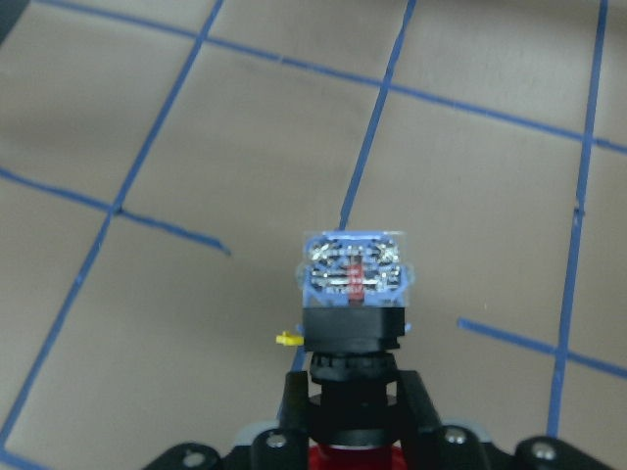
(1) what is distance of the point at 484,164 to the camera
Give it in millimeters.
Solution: 515 millimeters
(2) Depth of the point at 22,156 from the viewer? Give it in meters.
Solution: 0.515 meters
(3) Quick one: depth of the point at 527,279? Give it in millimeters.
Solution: 474 millimeters
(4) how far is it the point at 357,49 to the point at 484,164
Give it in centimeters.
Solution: 21.0 centimeters
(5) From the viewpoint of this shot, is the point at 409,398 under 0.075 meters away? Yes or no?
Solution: no
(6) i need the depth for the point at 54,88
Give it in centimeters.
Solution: 54.8 centimeters
